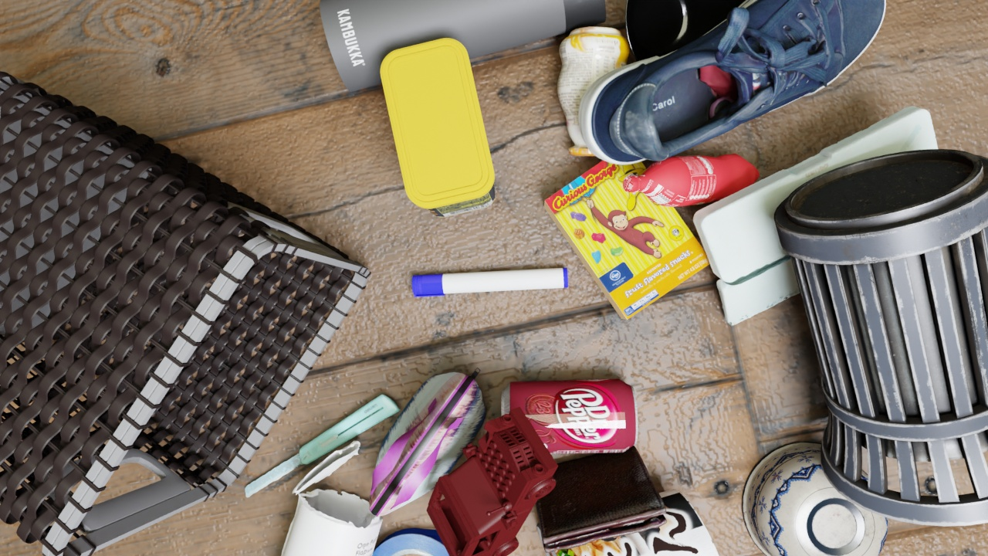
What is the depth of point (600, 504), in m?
0.575
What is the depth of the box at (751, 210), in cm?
59.1
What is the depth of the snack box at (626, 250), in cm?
63.3
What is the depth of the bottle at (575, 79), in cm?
62.9
